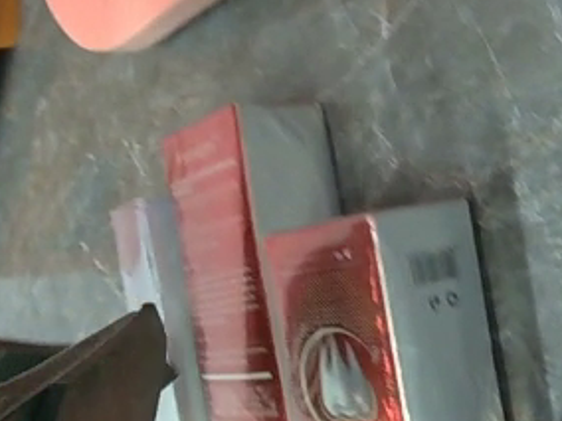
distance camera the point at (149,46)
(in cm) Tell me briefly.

In this image, the depth of the point at (149,46) is roughly 36 cm.

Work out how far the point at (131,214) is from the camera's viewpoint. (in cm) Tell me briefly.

Along the camera's viewing axis, the point at (131,214) is 32 cm out.

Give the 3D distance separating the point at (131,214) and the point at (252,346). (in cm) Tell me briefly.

The point at (131,214) and the point at (252,346) sit about 9 cm from each other.

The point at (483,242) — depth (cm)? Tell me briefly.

Measured from the camera, the point at (483,242) is 23 cm away.

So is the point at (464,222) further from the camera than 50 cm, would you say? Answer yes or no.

no

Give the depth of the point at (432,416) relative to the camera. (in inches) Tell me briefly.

The point at (432,416) has a depth from the camera of 8 in.

